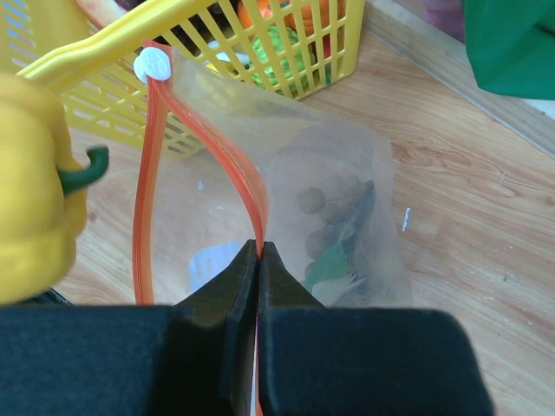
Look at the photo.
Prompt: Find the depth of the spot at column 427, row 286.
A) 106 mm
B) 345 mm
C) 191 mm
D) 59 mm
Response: B)

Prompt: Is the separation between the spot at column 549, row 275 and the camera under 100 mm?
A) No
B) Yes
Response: A)

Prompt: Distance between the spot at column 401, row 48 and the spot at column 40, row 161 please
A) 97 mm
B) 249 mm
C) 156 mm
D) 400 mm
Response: D)

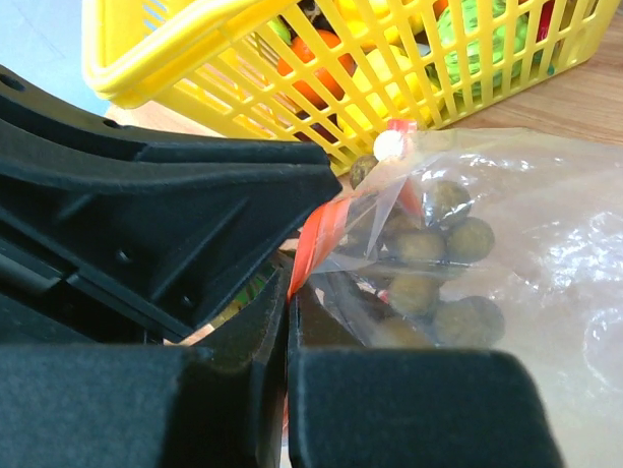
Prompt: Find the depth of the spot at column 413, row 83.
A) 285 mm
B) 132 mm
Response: A)

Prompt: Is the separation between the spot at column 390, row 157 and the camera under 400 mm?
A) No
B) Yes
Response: B)

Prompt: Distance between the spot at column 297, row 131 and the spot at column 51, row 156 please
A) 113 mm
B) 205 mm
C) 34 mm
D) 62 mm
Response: B)

